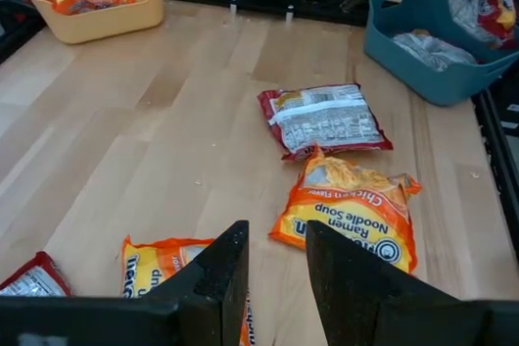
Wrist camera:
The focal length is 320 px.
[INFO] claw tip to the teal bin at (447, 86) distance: 0.431 metres
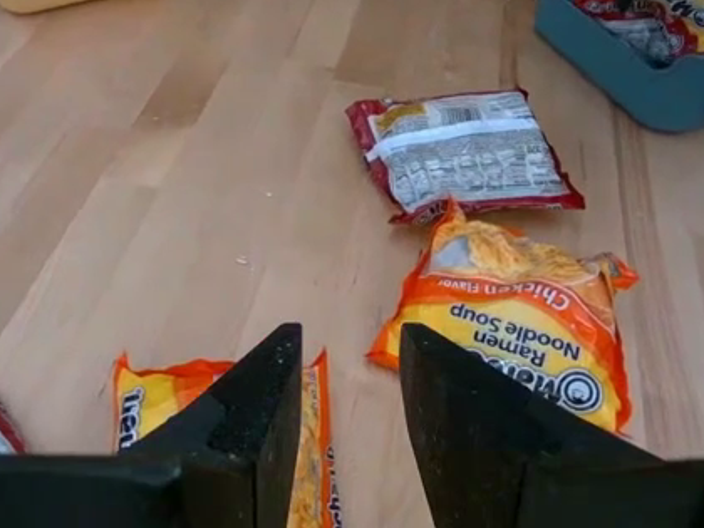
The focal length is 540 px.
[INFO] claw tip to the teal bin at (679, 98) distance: 0.432 metres
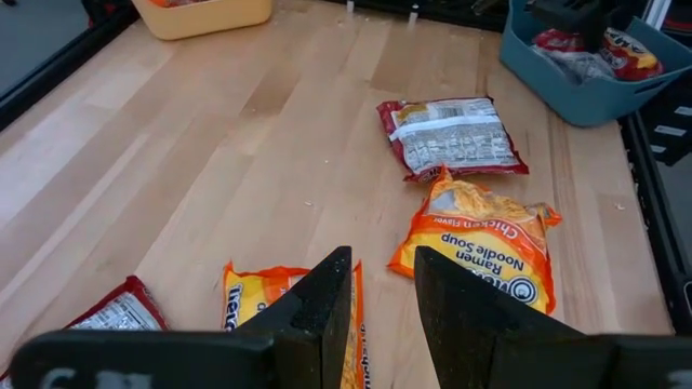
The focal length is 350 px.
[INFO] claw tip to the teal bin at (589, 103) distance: 0.430 metres
